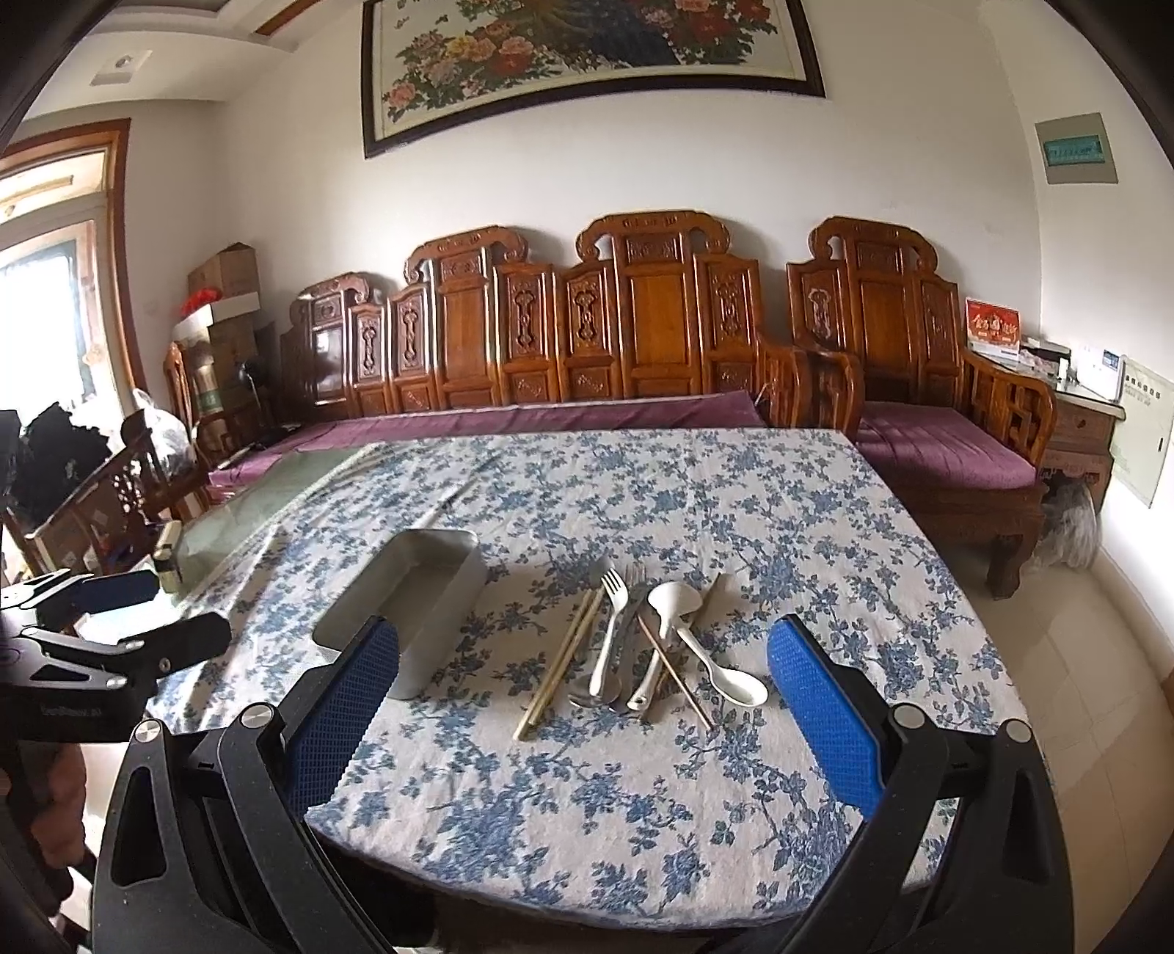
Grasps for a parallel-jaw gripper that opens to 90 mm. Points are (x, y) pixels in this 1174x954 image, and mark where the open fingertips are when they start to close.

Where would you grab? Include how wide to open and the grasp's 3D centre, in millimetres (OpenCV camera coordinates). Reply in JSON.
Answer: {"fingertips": [[621, 698], [655, 716]], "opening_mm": 34, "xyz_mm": [43, 171, 336]}

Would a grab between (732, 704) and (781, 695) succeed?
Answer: Yes

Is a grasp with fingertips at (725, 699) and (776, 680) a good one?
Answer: Yes

